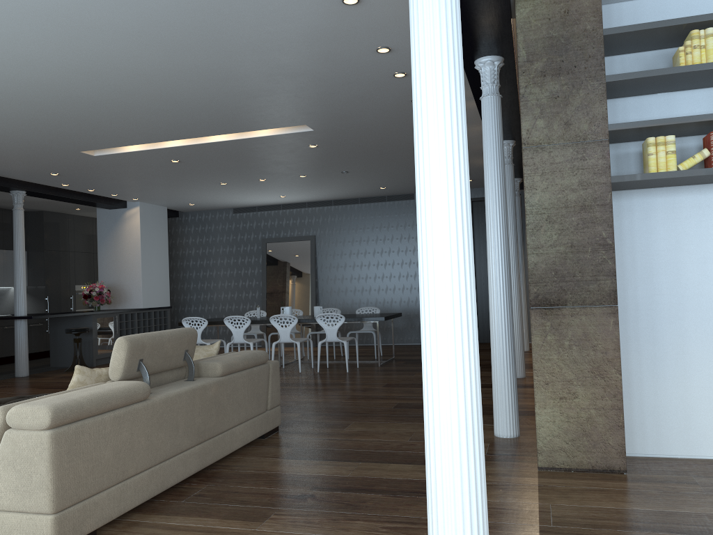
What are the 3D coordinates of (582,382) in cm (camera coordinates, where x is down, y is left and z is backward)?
(70, -137, -375)

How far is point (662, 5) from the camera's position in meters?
4.03

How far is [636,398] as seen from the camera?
403cm

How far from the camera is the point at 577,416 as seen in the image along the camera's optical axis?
375 centimetres

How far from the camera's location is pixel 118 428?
3181 mm

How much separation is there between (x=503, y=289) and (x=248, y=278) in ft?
30.3

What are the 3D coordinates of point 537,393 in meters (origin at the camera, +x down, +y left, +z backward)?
(0.78, -1.12, -3.82)

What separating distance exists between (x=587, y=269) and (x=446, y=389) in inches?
88.8

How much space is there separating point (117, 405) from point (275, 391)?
200cm

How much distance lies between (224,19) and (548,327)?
2909mm

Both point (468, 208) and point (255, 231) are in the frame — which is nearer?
point (468, 208)

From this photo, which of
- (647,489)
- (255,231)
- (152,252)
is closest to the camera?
(647,489)

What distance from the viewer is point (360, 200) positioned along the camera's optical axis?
12.6 m

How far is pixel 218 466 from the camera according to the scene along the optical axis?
4182mm

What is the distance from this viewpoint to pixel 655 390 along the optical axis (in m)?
4.00

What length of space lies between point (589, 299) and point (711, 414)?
1.13 meters

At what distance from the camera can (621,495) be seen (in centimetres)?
331

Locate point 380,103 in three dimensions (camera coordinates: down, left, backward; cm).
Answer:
(-164, -24, -616)

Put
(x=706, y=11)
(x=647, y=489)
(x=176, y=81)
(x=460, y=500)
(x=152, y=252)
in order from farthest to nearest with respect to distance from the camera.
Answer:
1. (x=152, y=252)
2. (x=176, y=81)
3. (x=706, y=11)
4. (x=647, y=489)
5. (x=460, y=500)

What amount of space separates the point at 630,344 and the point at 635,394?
0.33 metres

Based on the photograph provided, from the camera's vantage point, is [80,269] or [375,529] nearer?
[375,529]

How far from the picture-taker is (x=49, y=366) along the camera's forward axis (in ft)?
35.6

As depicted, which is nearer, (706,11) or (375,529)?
(375,529)
